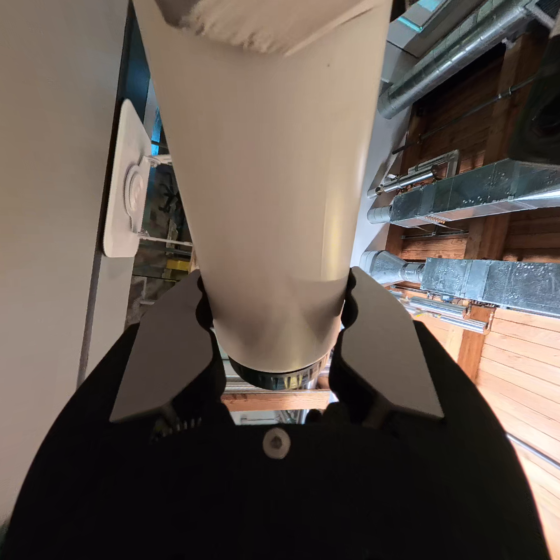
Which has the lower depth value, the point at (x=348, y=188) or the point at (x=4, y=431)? The point at (x=348, y=188)
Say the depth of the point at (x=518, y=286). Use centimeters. Around 155.9 cm
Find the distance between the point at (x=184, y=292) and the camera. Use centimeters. Around 10.3 cm
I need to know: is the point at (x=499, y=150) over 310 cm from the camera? No
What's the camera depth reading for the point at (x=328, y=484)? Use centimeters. Around 4.4 cm
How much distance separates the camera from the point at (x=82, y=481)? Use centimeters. Around 4.8 cm
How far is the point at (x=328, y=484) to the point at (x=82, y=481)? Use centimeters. Around 5.0 cm
